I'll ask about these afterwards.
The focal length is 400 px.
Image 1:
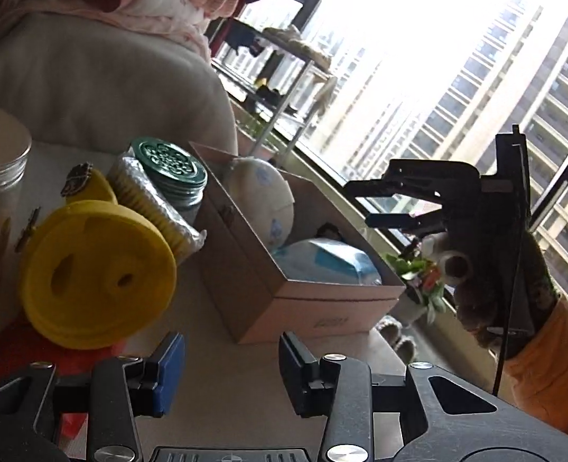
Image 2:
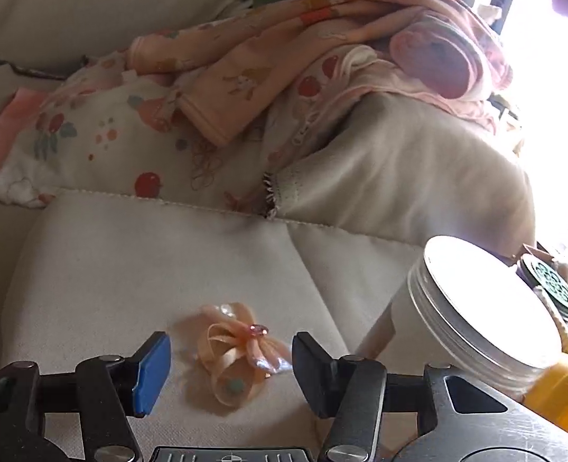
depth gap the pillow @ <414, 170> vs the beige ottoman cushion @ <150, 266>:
106 millimetres.
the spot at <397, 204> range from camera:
351 millimetres.
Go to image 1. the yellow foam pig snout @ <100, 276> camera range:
220 millimetres.
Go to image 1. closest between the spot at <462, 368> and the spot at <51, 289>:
The spot at <51, 289>.
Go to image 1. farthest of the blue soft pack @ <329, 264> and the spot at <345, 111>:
The spot at <345, 111>.
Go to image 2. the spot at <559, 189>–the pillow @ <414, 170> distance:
2223 millimetres.
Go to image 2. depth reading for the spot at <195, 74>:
422 millimetres.
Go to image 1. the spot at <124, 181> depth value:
235 millimetres.
